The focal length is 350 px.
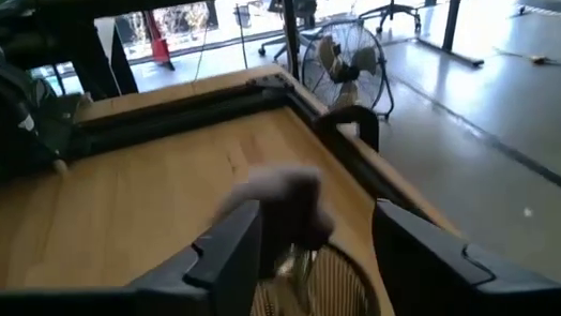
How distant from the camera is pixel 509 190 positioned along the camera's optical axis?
1528 millimetres

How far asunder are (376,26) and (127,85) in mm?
3034

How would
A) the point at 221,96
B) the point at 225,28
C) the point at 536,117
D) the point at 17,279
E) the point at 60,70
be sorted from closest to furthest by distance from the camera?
the point at 17,279 < the point at 221,96 < the point at 60,70 < the point at 536,117 < the point at 225,28

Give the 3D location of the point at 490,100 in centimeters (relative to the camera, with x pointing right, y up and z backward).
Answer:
(134.9, 37.0, -218.5)

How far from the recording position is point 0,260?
323 millimetres

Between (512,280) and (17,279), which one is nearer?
(512,280)

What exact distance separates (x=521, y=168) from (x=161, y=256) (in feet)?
6.00

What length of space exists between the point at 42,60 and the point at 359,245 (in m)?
0.78

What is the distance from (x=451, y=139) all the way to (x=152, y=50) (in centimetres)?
265.0

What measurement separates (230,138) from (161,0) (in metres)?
0.51

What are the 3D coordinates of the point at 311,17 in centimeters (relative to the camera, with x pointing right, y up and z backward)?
(25.3, 115.4, -285.1)

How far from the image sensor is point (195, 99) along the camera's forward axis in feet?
1.72

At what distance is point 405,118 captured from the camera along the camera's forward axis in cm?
212.4

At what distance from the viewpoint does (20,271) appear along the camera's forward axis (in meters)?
0.31

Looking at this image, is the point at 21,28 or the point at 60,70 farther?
the point at 60,70

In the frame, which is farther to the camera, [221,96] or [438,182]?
[438,182]

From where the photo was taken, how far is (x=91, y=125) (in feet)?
1.60

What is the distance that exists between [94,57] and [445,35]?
2864 millimetres

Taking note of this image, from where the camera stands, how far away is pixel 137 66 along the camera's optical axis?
3186 millimetres

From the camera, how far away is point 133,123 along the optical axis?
0.49 metres

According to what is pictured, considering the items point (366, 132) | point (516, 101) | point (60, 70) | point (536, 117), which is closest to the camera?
point (366, 132)

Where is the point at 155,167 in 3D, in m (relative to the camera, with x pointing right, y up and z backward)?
(-0.149, -0.012, -0.421)

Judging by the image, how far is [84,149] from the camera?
45.1 centimetres
